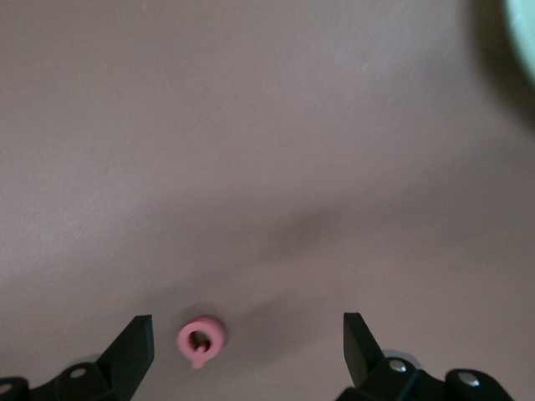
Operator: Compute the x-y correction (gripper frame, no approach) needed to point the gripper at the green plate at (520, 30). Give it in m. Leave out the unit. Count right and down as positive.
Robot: 0.149, -0.152
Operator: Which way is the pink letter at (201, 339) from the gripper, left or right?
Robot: left
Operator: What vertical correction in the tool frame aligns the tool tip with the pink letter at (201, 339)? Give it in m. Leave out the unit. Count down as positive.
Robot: 0.055
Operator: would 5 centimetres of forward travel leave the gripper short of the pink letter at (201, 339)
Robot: Yes.
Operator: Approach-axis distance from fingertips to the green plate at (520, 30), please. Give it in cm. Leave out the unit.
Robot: 3.0
